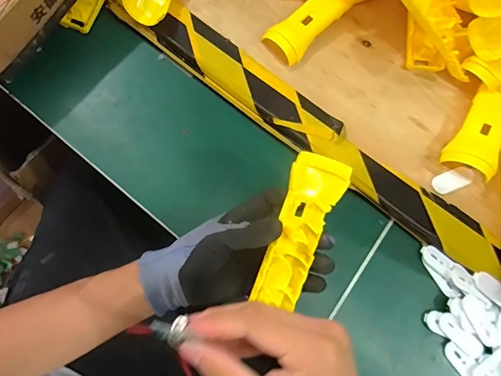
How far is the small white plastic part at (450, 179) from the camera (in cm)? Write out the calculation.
Edges: (432, 189), (473, 171)
True span ≈ 4.8 cm
Apparent span = √((473 - 432)² + (189 - 171)²) = 45 px
Focal length ≈ 370 px
Distance from the camera = focal length × true span / apparent span = 370 × 4.8 / 45 = 39.5 cm
